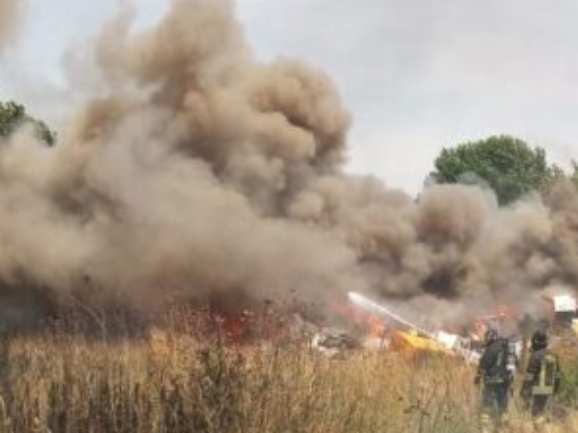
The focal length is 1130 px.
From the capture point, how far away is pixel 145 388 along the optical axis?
6990mm

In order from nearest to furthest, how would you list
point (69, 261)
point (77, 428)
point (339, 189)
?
1. point (77, 428)
2. point (69, 261)
3. point (339, 189)

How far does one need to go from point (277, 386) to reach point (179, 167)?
1221 cm

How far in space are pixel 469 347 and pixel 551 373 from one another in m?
3.94

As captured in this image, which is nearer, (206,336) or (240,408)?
(240,408)

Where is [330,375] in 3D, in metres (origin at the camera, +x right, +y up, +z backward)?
(0.30, -1.14, -8.09)

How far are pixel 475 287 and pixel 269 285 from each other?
6170mm

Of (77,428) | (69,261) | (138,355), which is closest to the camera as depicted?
(77,428)

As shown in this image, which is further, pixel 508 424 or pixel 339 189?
pixel 339 189

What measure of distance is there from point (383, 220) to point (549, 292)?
443 cm

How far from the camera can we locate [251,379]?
22.9 feet

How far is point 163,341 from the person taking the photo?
8.09m

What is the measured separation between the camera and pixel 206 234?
18443mm

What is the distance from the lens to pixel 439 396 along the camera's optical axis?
7448 mm

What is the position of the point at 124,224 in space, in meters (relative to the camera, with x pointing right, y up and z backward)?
(-2.61, -0.13, -18.20)

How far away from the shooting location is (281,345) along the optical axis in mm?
7812

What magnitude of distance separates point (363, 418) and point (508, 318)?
15.1m

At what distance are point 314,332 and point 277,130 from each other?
37.1ft

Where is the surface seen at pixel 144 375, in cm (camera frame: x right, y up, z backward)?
(-97, -107, -767)

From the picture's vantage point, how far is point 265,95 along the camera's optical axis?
2079 cm

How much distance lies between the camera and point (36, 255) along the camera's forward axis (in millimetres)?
17135

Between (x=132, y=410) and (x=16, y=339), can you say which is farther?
(x=16, y=339)

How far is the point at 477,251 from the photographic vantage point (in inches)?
930
